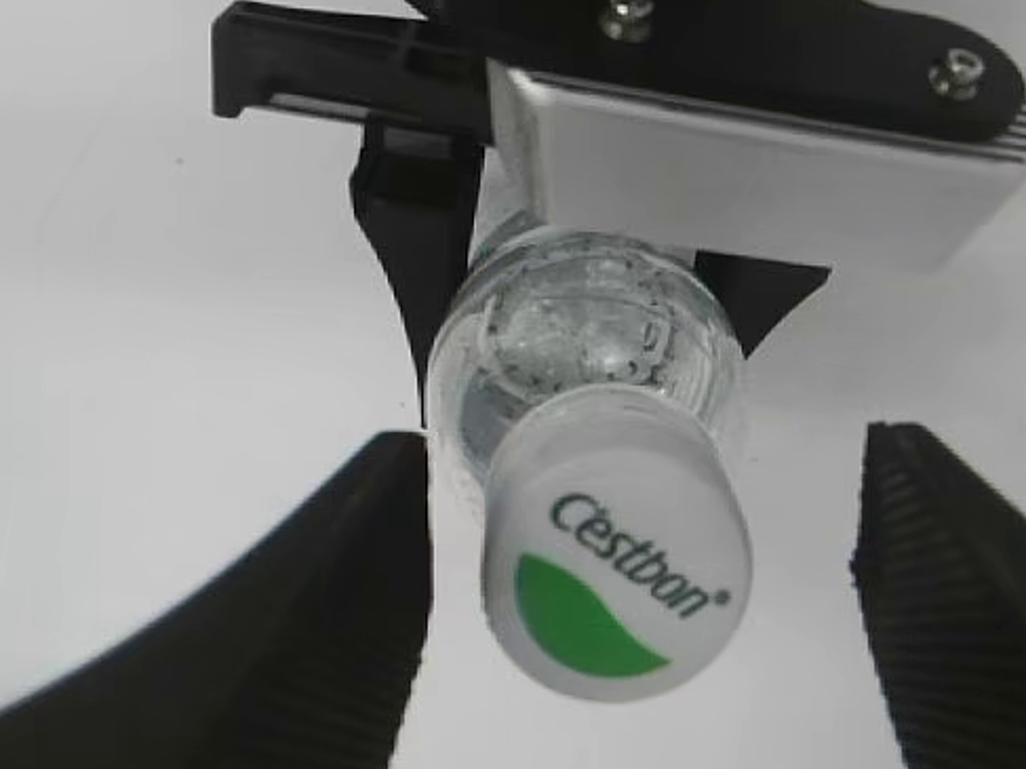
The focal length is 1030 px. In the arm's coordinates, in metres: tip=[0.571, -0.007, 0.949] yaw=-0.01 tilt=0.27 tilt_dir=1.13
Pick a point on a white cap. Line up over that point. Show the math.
White cap: at (614, 569)
Going straight down, the gripper lands at: (653, 503)
Offset right in the image ≈ -0.005 m
Offset up in the image ≈ -0.005 m
Image right, in the arm's axes = (cos(yaw), sin(yaw)) = (cos(-0.01), sin(-0.01)) = (1.000, -0.010)
Image up, in the arm's axes = (-sin(yaw), cos(yaw)) = (0.010, 1.000)
Move = offset right × image right + offset up × image up = -0.005 × (1.000, -0.010) + (-0.005) × (0.010, 1.000) = (-0.005, -0.005) m
New position = tip + move = (0.571, -0.007) + (-0.005, -0.005) = (0.566, -0.012) m
Distance to move = √((-0.005)² + (-0.005)²) = 0.007 m
Lined up before the move (within 0.02 m)? 0.007 < 0.02, so yes
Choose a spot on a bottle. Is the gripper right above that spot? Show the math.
Bottle: at (582, 340)
Going straight down, the gripper lands at: (653, 503)
Offset right in the image ≈ -0.004 m
Offset up in the image ≈ 0.007 m
Image right, in the arm's axes = (cos(yaw), sin(yaw)) = (cos(-0.01), sin(-0.01)) = (1.000, -0.010)
Image up, in the arm's axes = (-sin(yaw), cos(yaw)) = (0.010, 1.000)
Move = offset right × image right + offset up × image up = -0.004 × (1.000, -0.010) + 0.007 × (0.010, 1.000) = (-0.004, 0.007) m
New position = tip + move = (0.571, -0.007) + (-0.004, 0.007) = (0.567, 0.000) m
Distance to move = √((-0.004)² + 0.007²) = 0.008 m
Lined up (within 0.02 m)? 0.008 < 0.02, so yes
